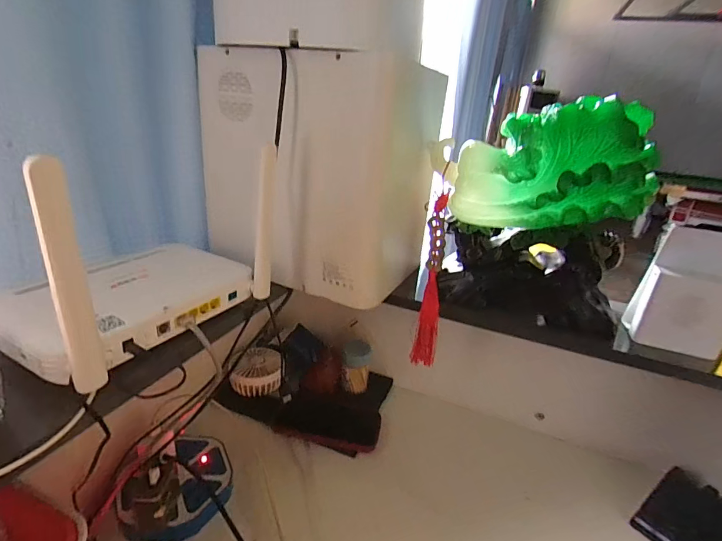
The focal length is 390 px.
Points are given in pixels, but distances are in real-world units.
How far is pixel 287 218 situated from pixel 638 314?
16.61 inches

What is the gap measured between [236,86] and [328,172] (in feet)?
0.484

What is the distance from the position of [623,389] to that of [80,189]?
0.676 meters

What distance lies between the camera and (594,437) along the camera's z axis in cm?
60.1

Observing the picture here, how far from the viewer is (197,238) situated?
1.808 ft

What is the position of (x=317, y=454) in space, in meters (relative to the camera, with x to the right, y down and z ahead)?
(-0.064, 0.268, 0.575)

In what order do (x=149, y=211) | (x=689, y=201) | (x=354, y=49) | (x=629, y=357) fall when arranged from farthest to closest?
(x=689, y=201) > (x=149, y=211) > (x=629, y=357) > (x=354, y=49)

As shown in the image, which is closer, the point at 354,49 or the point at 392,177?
the point at 354,49

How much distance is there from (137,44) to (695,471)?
871mm

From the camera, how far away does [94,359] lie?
287 millimetres

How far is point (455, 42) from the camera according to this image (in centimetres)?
140.0

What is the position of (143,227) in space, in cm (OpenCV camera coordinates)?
(-28.7, -5.7, 52.0)

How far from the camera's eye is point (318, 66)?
15.70 inches

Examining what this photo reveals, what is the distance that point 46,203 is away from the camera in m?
0.228

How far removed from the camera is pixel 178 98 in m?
0.475

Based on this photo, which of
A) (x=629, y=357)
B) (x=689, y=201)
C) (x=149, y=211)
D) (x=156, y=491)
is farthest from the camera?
(x=689, y=201)

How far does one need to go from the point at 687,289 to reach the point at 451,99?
50.33 inches

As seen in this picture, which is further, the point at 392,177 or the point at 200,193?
the point at 200,193

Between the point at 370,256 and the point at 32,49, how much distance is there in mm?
367

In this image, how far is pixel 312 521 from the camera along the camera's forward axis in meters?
0.478

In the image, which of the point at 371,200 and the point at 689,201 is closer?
the point at 371,200

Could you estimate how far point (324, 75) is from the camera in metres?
0.400

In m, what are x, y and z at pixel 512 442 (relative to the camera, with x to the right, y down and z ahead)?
(0.239, 0.271, 0.622)
